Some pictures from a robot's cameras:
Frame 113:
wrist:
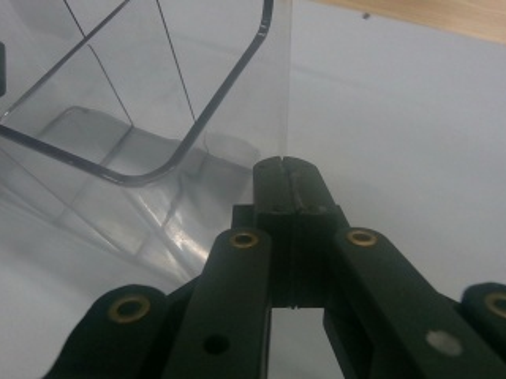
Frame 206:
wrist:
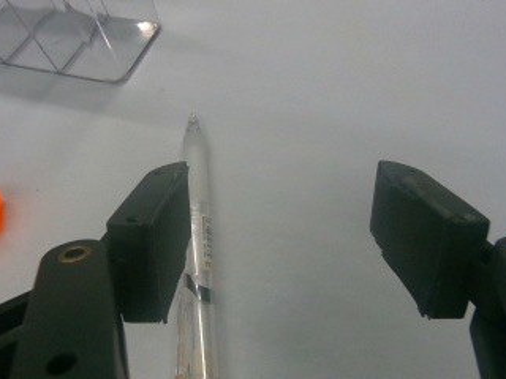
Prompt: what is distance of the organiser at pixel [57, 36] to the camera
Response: 7.2 in.

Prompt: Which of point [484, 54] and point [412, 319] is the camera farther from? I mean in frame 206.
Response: Point [484, 54].

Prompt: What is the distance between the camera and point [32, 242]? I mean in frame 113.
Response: 5.8 in.

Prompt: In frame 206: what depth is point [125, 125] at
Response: 7.4 in.

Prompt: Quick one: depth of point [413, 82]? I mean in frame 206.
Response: 7.4 in.

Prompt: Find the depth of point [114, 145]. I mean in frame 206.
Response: 7.1 in.

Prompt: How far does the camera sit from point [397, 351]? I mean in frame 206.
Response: 4.8 in.

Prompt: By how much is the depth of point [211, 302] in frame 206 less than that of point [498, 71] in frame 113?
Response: 1.8 in.

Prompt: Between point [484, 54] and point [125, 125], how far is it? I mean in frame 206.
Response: 8.2 in.

